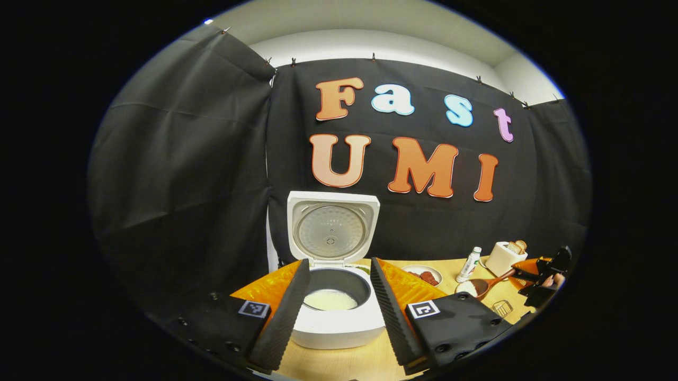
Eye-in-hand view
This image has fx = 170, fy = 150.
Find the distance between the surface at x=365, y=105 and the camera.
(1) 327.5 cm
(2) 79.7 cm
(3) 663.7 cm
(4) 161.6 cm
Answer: 2
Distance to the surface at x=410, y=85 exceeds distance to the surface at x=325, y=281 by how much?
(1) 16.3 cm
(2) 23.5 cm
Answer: 2
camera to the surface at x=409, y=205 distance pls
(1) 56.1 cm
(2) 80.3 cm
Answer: 2
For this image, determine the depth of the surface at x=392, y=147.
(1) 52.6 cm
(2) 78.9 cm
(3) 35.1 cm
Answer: 2
